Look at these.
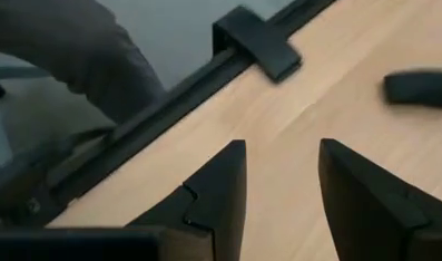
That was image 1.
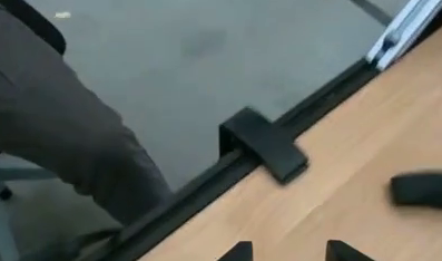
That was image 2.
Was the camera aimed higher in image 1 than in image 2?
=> No.
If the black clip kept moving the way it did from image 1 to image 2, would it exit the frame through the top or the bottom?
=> The bottom.
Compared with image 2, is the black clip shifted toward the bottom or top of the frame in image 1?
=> Top.
